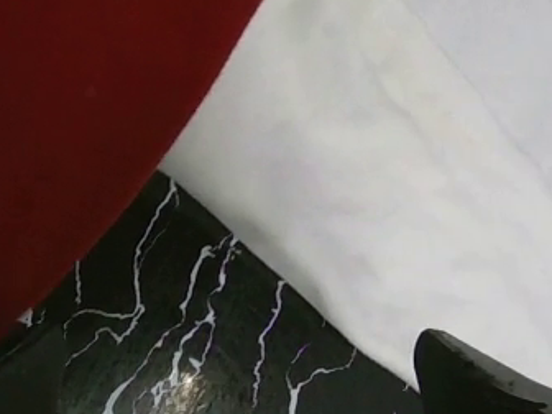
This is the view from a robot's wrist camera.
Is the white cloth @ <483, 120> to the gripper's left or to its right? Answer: right
